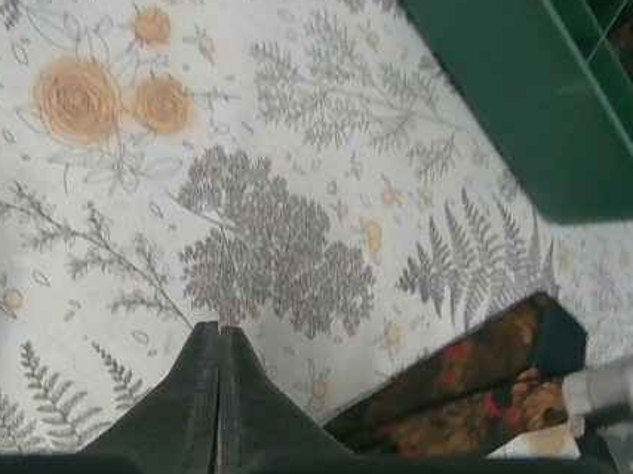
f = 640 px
depth of the spot at (x=280, y=101): 0.344 meters
depth to the spot at (x=509, y=92): 0.408 meters
closer to viewer the spot at (x=65, y=396) vs the spot at (x=301, y=171): the spot at (x=65, y=396)
camera range to the spot at (x=49, y=65): 0.268 meters
distance between the spot at (x=49, y=65) and the spot at (x=280, y=101): 0.123 meters
